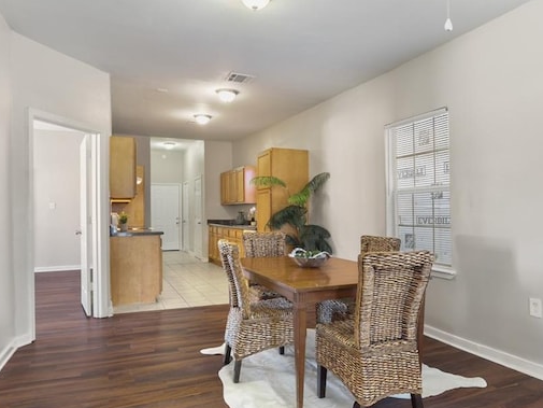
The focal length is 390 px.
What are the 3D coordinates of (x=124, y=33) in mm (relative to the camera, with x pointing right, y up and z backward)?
(-1240, 1432, -3370)

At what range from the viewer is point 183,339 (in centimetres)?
354

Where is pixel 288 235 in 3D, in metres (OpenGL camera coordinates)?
(0.25, -0.44, -5.50)

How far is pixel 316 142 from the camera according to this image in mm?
5619

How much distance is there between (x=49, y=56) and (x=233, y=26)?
186cm

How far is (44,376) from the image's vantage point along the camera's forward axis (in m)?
2.80

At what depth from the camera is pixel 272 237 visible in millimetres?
3628

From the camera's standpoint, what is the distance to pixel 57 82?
3849mm

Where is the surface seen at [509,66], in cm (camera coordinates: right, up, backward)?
(181, 105, -296)

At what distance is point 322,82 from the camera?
4.59m

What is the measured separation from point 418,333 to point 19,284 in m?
3.33

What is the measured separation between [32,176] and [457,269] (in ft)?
12.9

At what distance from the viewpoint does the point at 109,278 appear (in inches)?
173

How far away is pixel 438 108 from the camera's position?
11.8 ft

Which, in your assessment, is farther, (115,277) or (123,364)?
(115,277)

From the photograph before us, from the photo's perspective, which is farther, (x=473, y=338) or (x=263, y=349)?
(x=473, y=338)

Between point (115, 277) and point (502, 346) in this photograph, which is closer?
point (502, 346)

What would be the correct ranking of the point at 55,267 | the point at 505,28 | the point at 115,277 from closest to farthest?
1. the point at 505,28
2. the point at 115,277
3. the point at 55,267

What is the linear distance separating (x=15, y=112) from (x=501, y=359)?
450 centimetres

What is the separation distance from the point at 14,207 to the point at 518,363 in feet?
14.0

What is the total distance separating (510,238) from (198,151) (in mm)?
7674

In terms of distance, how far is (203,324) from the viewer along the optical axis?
13.1 feet

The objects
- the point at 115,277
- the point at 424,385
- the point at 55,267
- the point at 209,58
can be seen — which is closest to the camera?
the point at 424,385
